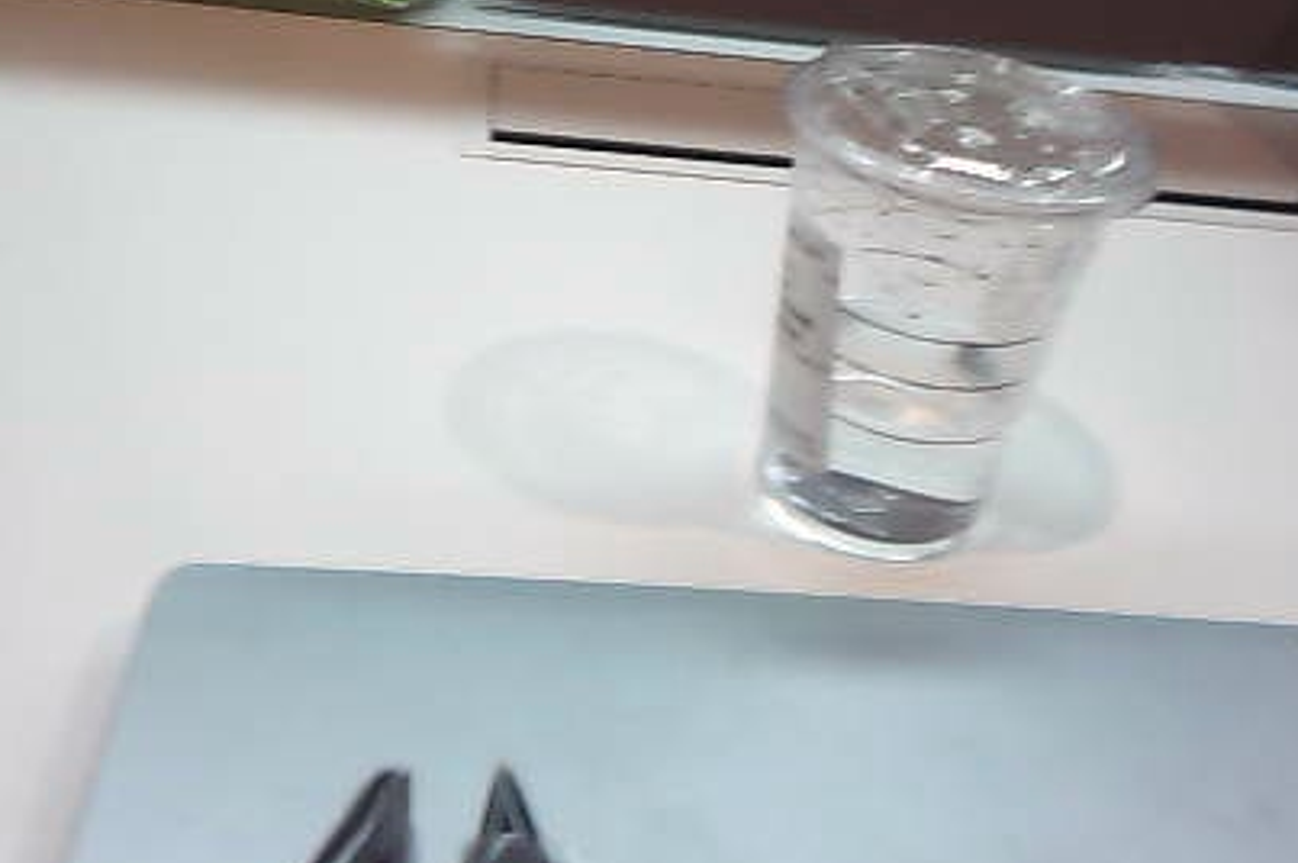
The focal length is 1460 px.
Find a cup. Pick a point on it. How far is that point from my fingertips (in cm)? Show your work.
Where the fingertips would meet: at (448, 831), depth ~ 9.5 cm
Cup: at (961, 178), depth ~ 33.1 cm
Ahead = object depth - fingertip depth = 33.1 - 9.5 = 23.6 cm
Right of the fingertips ~ 9.3 cm
Down from the fingertips ~ -5.3 cm
Total distance = sqrt(ahead**2 + right**2 + down**2) = sqrt(23.6**2 + 9.3**2 + (-5.3)**2) = 25.9 cm
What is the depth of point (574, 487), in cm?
41.2
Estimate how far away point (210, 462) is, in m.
0.402
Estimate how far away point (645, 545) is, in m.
0.393
